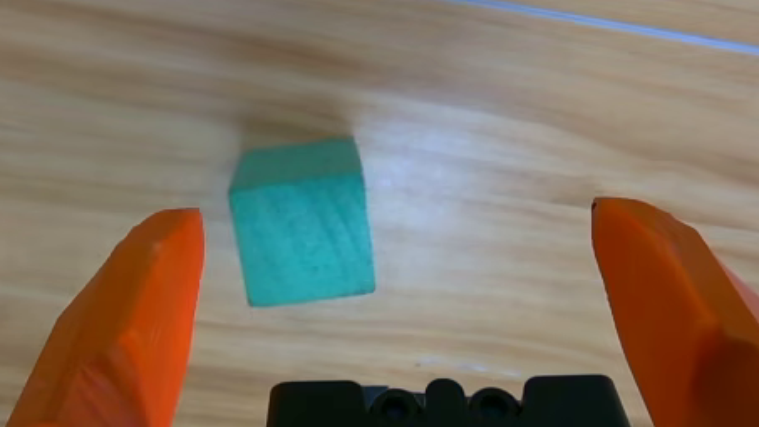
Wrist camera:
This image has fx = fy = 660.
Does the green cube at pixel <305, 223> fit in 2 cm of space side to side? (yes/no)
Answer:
No.
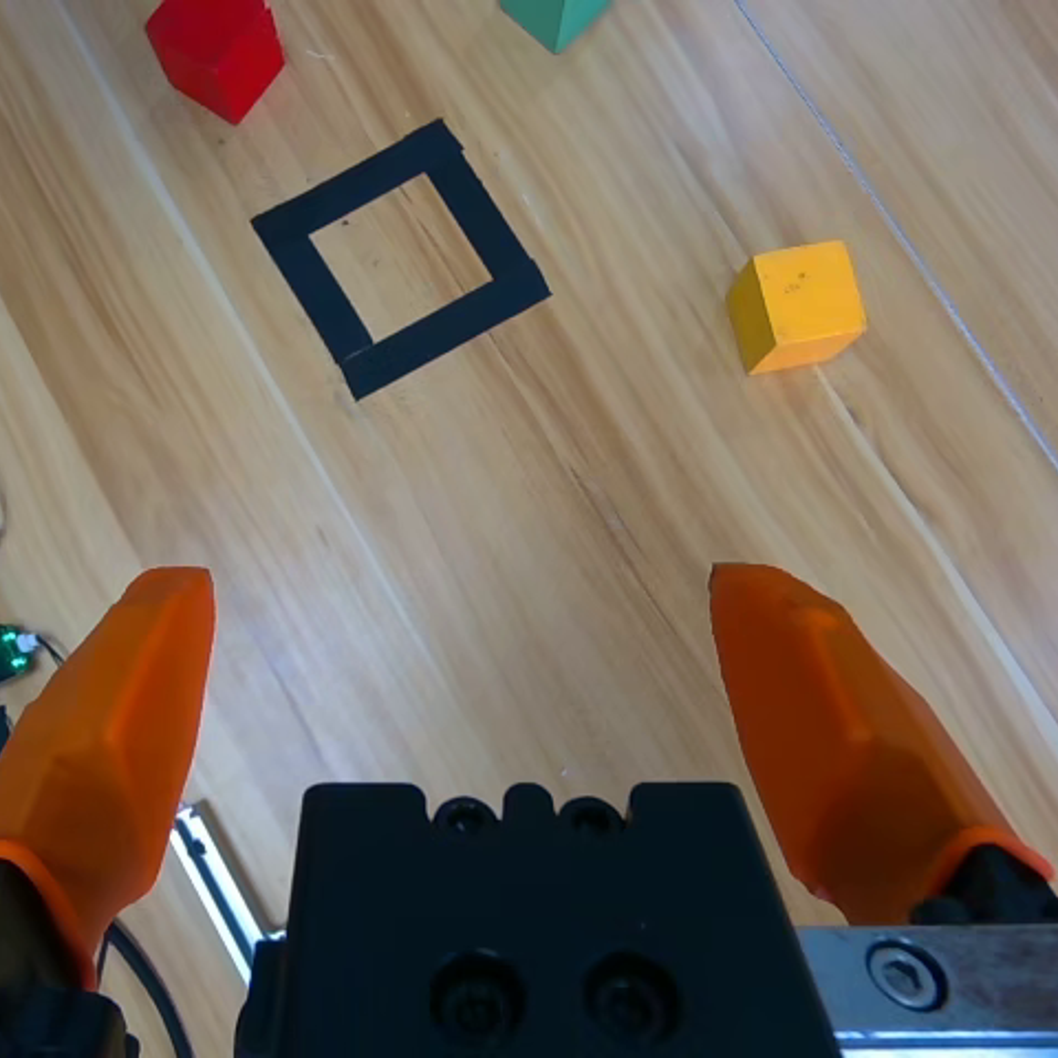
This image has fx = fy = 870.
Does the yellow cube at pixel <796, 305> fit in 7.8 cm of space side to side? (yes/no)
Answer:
Yes.
